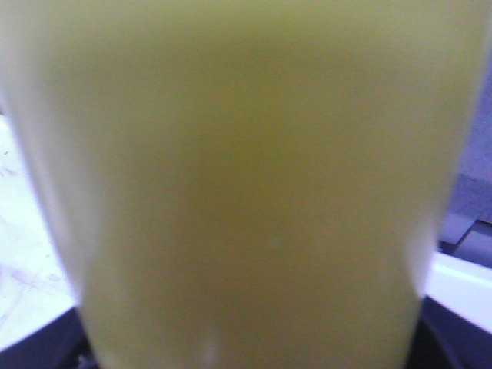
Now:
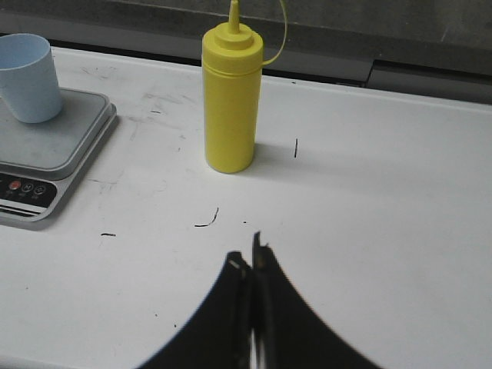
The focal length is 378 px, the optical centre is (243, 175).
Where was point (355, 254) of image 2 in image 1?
out of view
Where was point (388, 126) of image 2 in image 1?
out of view
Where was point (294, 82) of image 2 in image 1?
hidden
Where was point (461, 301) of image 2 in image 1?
out of view
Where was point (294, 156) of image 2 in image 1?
out of view
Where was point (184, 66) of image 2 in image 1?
hidden
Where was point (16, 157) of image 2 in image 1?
out of view
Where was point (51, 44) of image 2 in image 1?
out of view
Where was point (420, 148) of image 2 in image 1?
out of view
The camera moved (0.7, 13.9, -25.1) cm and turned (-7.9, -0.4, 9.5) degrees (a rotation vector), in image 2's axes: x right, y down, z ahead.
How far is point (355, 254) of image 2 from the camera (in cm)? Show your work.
In image 1: out of view, so can't triangulate
Estimated depth ≈ 40.6 cm
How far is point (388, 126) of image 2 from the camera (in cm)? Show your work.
In image 1: out of view, so can't triangulate
Estimated depth ≈ 55.8 cm
